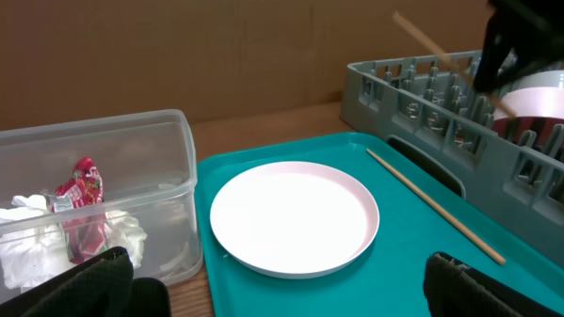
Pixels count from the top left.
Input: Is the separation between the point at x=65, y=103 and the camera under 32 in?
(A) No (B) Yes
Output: (B) Yes
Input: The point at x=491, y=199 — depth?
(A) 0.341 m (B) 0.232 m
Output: (A) 0.341 m
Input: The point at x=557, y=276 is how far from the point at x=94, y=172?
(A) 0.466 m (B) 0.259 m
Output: (A) 0.466 m
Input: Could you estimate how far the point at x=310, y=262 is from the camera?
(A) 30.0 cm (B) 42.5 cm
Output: (A) 30.0 cm
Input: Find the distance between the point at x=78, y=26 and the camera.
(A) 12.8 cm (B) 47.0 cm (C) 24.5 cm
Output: (B) 47.0 cm
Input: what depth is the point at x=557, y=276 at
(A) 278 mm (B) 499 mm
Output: (A) 278 mm
